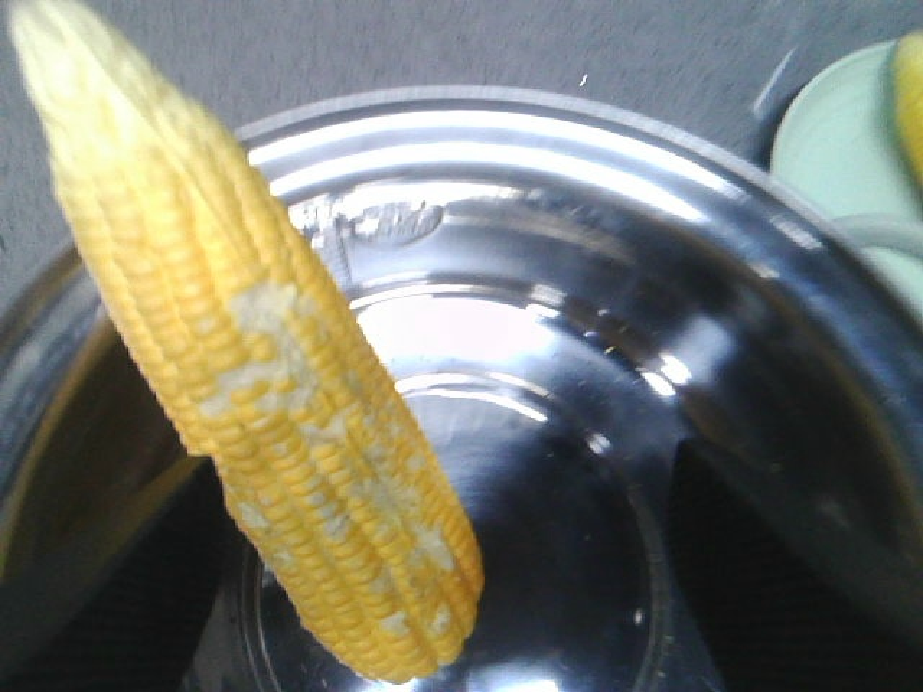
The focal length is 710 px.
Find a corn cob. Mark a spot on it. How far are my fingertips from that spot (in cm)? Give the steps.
Where the fingertips would meet: pixel (445, 493), depth ≈ 12.0 cm
Corn cob: pixel (235, 323), depth ≈ 12.3 cm
Forward = object depth − fingertip depth = 12.3 − 12.0 = 0.3 cm
Right of the fingertips ≈ -3.6 cm
Down from the fingertips ≈ -2.9 cm
Distance = √(forward² + right² + down²) = √(0.3² + (-3.6)² + (-2.9)²) = 4.6 cm
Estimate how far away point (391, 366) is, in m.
0.250
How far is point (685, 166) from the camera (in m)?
0.192
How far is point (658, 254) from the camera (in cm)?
20.3
